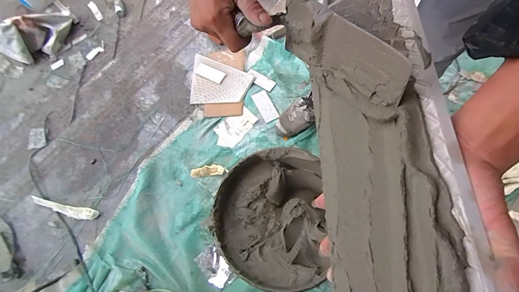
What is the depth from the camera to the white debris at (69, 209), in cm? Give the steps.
Opposite edges: (33, 201), (98, 215)
True size across the line of sight ≈ 24.7 cm
Size in pixels = √((98 - 33)² + (215 - 201)²) = 66 px
Focal length ≈ 270 px
Distance = focal length · true size / size in pixels = 270 · 24.7 / 66 = 101.0 cm
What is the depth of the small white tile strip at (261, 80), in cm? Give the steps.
Opposite edges: (247, 72), (273, 87)
True size across the line of sight ≈ 13.3 cm
Size in pixels = √((273 - 247)² + (87 - 72)²) = 30 px
Distance = focal length · true size / size in pixels = 270 · 13.3 / 30 = 119.7 cm
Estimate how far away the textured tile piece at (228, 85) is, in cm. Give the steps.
Opposite edges: (191, 77), (253, 77)
True size across the line of sight ≈ 26.9 cm
Size in pixels = 253 - 191 = 62 px
Distance = focal length · true size / size in pixels = 270 · 26.9 / 62 = 117.1 cm
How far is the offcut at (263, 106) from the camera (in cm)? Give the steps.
Opposite edges: (258, 92), (273, 120)
True size across the line of sight ≈ 13.1 cm
Size in pixels = √((273 - 258)² + (120 - 92)²) = 32 px
Distance = focal length · true size / size in pixels = 270 · 13.1 / 32 = 110.5 cm
